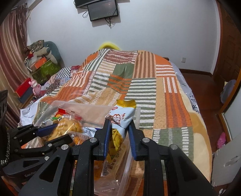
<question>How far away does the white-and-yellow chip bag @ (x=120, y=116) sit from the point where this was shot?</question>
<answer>10.4 centimeters</answer>
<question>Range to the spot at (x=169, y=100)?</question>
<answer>28.6 centimeters</answer>
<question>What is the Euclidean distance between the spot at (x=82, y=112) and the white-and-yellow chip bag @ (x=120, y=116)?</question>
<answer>14.6 centimeters</answer>
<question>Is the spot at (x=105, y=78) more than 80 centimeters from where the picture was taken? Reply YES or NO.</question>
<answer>NO</answer>
